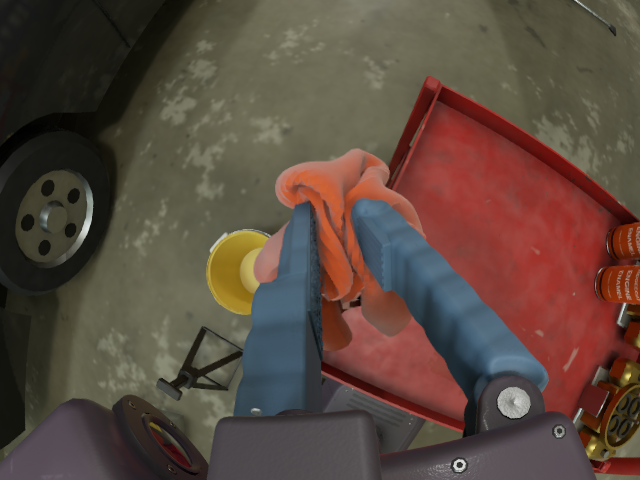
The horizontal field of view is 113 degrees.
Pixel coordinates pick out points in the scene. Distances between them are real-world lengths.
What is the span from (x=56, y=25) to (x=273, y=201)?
1.11 meters

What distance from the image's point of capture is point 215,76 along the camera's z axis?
1409 mm

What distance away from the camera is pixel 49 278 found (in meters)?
1.04

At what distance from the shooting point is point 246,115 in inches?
54.10

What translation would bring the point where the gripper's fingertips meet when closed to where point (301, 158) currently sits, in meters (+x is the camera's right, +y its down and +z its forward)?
(-0.076, -0.336, 1.133)

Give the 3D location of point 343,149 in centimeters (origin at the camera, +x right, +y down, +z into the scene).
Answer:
(9.9, -38.2, 132.8)

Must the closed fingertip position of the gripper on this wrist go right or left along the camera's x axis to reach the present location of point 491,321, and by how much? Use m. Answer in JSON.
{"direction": "right", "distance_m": 0.062}

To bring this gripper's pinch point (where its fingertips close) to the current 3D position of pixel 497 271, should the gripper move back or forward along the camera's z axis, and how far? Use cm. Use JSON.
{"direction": "forward", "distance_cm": 26.3}

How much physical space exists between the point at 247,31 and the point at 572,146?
1.79 meters

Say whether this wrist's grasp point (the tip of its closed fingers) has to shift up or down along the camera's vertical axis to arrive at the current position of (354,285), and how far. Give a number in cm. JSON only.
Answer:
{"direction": "down", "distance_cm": 3.5}

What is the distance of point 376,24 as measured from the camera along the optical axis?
54.41 inches

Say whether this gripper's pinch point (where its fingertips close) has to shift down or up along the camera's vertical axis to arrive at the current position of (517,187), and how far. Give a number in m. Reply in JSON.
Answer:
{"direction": "up", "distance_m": 0.081}

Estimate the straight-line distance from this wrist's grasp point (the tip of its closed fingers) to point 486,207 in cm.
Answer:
39.0

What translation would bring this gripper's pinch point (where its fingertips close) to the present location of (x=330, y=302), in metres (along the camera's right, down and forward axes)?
(0.009, 0.050, 0.007)

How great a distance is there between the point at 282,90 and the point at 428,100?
106.4 cm

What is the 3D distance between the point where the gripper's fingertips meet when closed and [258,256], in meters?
0.14

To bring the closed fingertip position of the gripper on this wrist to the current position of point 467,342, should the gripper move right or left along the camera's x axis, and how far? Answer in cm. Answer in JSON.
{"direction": "right", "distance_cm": 5.3}

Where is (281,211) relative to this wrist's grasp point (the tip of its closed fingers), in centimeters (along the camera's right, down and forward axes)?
(-15.6, -10.8, 111.8)

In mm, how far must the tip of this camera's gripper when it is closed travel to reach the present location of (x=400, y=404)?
355

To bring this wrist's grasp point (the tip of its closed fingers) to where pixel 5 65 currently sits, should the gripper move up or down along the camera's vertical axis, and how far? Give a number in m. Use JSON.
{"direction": "up", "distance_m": 0.516}
